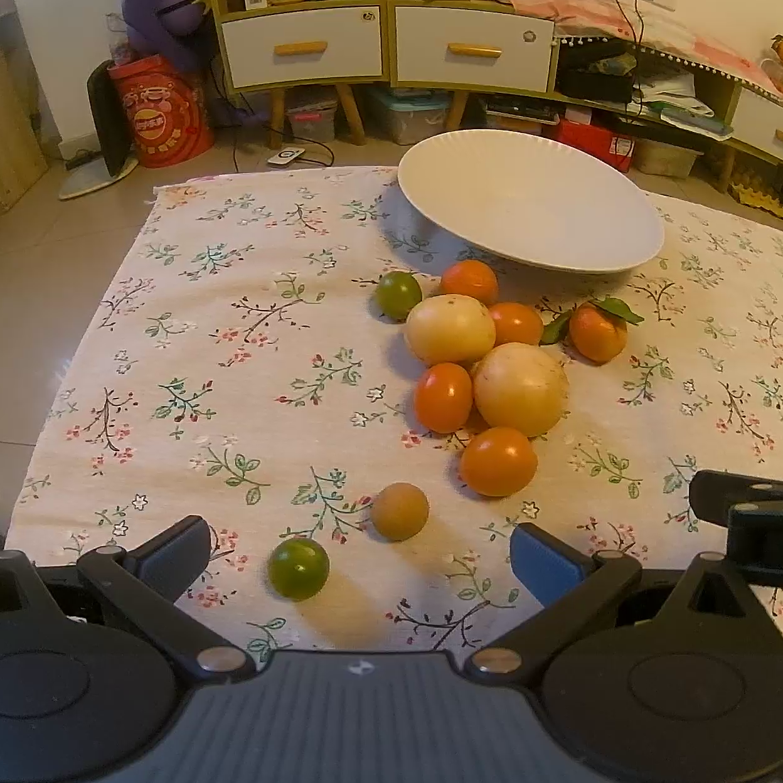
Centring the leafed tangerine horizontally in the photo means moving it to the left.
The side of the image the small brown fruit at (399, 511) must move toward to reach the wide white plate at (530, 207) is the right.
from the camera's view, the wide white plate at (530, 207) is, relative to the green lime, on the right.
depth from camera, the small brown fruit at (399, 511) vs the wide white plate at (530, 207): closer
the on-screen vertical direction for getting the wide white plate at (530, 207) to the small brown fruit at (399, 511) is down
the on-screen vertical direction for getting the small brown fruit at (399, 511) to the green lime is up
The vertical direction in the picture that takes the small brown fruit at (399, 511) to the leafed tangerine is up.
